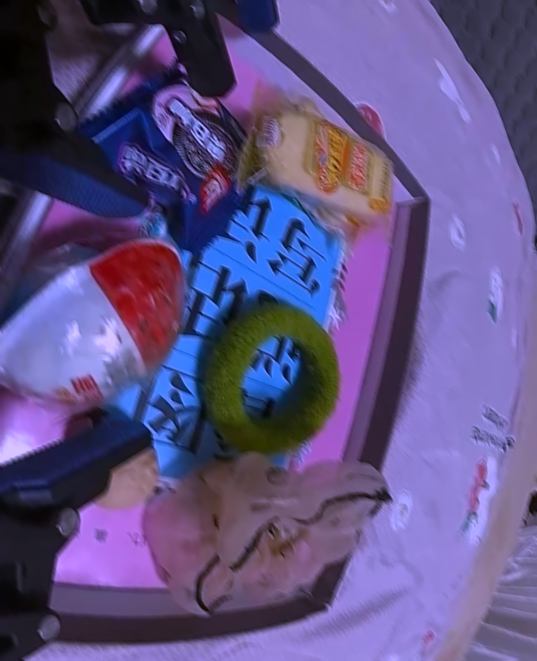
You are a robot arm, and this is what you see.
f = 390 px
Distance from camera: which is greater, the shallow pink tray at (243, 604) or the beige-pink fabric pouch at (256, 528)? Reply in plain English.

That's the shallow pink tray.

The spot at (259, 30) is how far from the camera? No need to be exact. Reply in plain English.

15 centimetres, roughly.

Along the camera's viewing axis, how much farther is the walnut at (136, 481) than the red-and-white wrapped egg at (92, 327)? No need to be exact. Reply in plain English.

Close to 3 centimetres.

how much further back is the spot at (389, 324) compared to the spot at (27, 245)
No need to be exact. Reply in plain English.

Depth difference is 14 centimetres.

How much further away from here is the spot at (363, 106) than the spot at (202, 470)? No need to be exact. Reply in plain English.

The spot at (363, 106) is 9 centimetres farther back.

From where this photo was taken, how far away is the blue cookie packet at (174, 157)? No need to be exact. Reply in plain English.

Around 13 centimetres.

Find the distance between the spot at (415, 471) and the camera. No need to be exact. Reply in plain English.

Maybe 30 centimetres.

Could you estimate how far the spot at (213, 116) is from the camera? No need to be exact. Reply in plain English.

Around 15 centimetres.

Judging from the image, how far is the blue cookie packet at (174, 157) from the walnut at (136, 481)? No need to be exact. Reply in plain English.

approx 12 centimetres

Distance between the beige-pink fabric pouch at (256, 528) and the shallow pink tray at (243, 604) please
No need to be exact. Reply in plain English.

They're about 9 centimetres apart.

